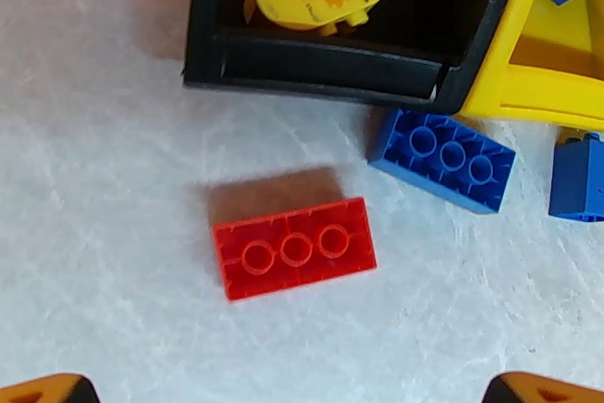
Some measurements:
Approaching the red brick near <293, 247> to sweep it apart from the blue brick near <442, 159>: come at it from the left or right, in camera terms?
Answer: right
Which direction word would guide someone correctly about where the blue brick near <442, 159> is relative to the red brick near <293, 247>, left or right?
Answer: right
